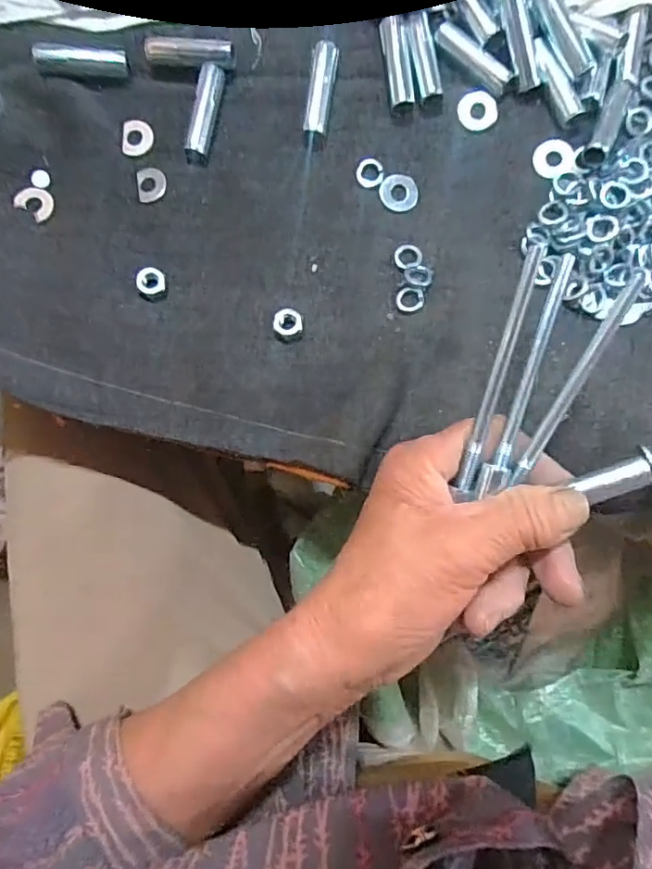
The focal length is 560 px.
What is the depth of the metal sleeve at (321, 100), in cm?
27.5
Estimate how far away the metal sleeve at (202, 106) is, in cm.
28.0
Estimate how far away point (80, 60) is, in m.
0.28
